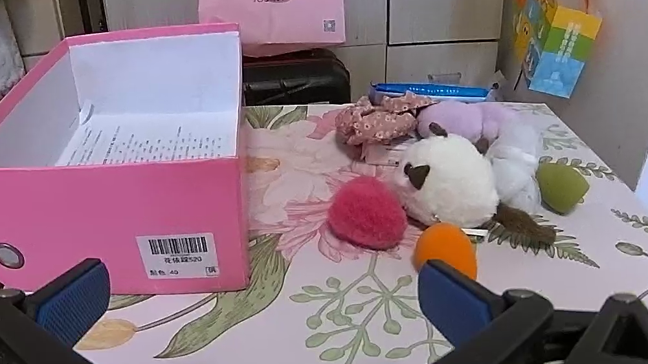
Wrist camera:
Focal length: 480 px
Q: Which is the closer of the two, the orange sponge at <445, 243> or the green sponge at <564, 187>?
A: The orange sponge.
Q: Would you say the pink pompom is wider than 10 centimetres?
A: No.
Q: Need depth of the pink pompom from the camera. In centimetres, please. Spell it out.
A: Thirty-four centimetres.
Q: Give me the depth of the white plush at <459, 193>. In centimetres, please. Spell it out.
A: Thirty-four centimetres.
